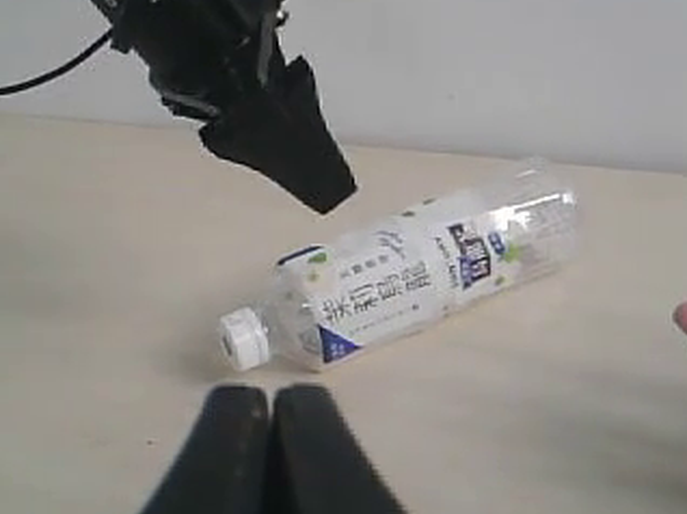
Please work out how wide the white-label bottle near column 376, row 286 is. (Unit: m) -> 0.061
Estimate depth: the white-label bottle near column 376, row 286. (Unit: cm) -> 55.3
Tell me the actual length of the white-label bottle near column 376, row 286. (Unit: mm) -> 217
